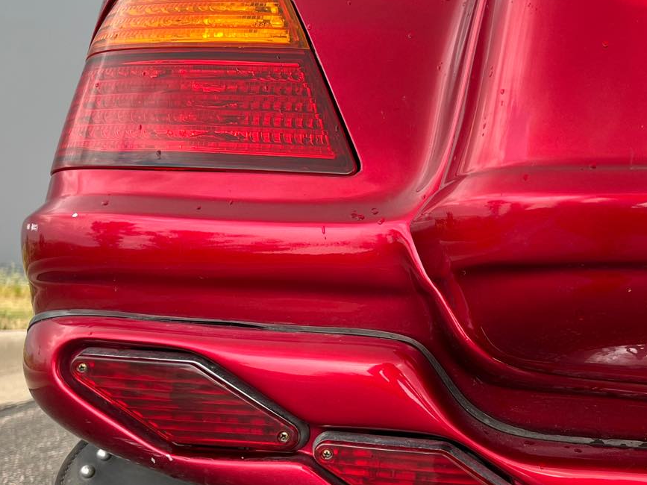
Q1. The tail light assembly at pixel (204, 77) is how far from the black rubber trim strip at pixel (543, 438) (m)?
A1. They're about 0.302m apart.

